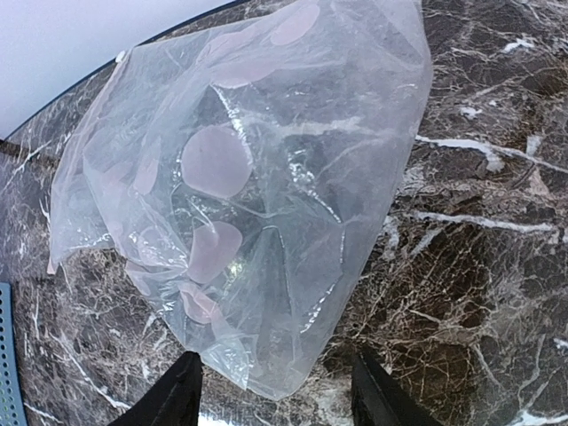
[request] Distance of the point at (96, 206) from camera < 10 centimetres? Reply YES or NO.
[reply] NO.
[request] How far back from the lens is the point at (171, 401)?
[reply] 6.6 centimetres.
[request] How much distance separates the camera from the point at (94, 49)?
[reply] 31.3 centimetres.
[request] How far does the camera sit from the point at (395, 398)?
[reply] 6.4 centimetres.
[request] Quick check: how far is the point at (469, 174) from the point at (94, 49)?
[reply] 43.3 centimetres.
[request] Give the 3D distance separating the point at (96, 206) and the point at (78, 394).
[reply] 21.0 centimetres.
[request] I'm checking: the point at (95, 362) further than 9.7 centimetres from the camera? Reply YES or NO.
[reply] YES.
